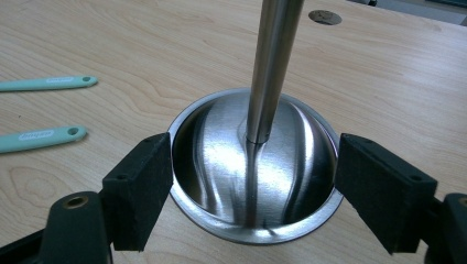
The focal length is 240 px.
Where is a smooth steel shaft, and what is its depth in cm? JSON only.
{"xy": [282, 35], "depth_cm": 11.4}
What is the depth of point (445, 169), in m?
0.189
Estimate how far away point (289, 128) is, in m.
0.199
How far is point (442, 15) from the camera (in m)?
1.224
